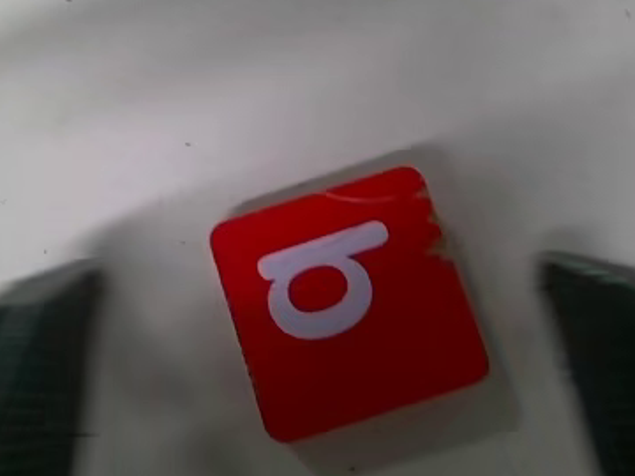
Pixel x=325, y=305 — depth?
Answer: 10.0cm
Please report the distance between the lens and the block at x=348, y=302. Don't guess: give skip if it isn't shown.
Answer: 10.0cm
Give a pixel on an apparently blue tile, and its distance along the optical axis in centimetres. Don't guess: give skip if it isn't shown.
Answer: skip
